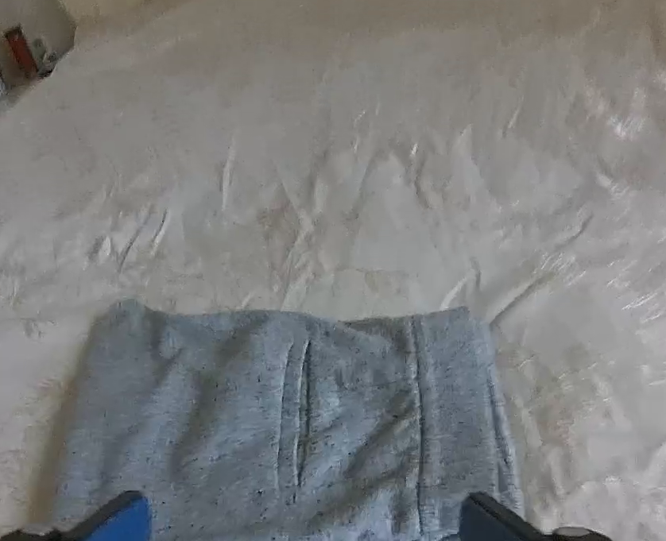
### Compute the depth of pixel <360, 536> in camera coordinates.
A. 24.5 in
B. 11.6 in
B. 11.6 in

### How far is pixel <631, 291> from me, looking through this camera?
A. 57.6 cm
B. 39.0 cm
B. 39.0 cm

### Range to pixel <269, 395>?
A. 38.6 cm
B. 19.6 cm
A. 38.6 cm

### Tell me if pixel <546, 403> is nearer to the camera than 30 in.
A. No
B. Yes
B. Yes

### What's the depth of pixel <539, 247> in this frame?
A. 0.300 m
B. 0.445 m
B. 0.445 m

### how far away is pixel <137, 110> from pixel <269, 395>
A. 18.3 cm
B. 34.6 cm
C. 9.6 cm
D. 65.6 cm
D. 65.6 cm

